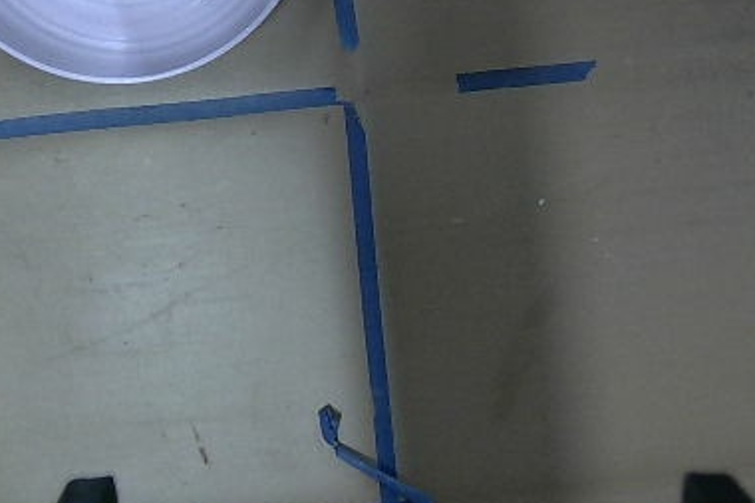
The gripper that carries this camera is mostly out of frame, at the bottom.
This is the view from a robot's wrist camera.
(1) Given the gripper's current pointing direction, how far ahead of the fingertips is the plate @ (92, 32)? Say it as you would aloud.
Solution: thirty-two centimetres
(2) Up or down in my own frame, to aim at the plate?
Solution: up
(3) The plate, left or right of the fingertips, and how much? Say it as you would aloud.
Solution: left: fourteen centimetres
